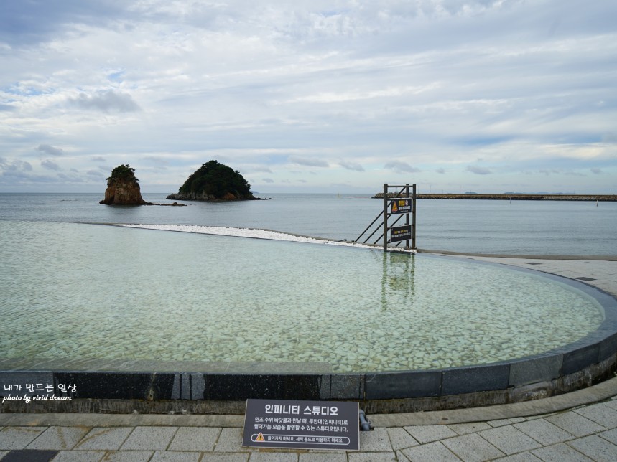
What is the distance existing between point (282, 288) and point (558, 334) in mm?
4216

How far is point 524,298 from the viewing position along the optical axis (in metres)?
6.47

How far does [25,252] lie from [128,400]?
1080cm

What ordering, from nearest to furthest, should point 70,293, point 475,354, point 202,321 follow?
point 475,354
point 202,321
point 70,293

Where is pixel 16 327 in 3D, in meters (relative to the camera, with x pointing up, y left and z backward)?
(-1.21, 3.64, -5.16)

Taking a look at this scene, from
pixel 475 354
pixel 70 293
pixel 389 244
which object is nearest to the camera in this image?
pixel 475 354

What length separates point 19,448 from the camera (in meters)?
2.82

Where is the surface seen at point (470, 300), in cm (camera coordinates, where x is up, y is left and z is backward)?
(-108, -250, -632)

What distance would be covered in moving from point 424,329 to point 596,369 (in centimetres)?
172

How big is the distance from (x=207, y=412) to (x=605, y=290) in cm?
722

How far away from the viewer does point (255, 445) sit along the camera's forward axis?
2.83 metres

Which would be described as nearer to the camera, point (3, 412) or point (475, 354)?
point (3, 412)

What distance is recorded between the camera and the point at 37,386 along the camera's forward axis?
3.41m

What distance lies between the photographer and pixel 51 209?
75280 mm

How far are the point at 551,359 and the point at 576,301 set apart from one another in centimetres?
298

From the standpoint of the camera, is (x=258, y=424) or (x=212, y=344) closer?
(x=258, y=424)

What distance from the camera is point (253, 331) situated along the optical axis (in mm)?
4920

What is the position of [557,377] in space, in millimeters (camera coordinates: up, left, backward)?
(-1355, -2291, -3766)

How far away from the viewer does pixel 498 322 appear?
17.1 feet

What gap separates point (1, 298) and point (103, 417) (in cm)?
481

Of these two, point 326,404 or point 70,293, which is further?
point 70,293

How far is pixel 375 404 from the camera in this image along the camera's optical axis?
336 cm

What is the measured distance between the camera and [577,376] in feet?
12.8
